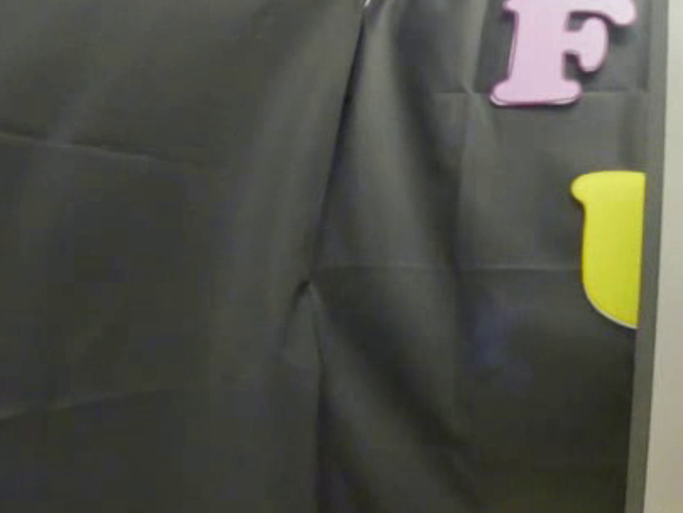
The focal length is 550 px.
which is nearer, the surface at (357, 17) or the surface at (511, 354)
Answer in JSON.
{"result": "surface at (511, 354)"}

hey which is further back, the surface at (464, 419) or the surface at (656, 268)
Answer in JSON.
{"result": "surface at (464, 419)"}

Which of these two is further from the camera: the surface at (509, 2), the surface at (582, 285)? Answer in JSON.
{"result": "surface at (509, 2)"}

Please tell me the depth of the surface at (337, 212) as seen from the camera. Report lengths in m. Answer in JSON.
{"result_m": 1.172}

